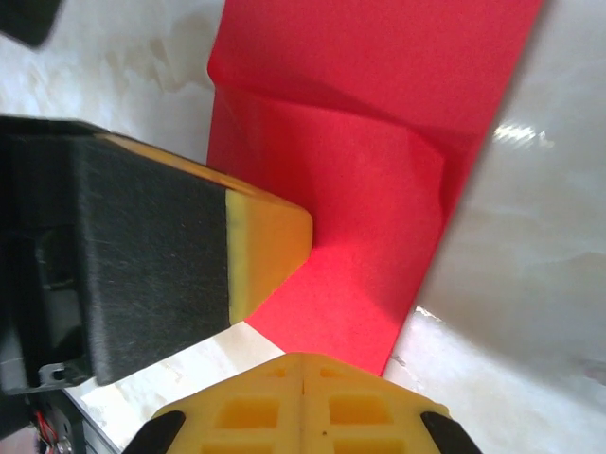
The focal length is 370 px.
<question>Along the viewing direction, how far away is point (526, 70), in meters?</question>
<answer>0.078</answer>
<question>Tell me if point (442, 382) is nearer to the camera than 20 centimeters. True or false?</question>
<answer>True</answer>
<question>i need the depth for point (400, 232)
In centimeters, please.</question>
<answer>10.2</answer>
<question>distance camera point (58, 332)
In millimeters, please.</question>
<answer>80</answer>
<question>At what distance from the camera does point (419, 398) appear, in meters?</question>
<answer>0.068</answer>
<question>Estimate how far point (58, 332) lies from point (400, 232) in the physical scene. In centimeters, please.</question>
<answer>8.6</answer>
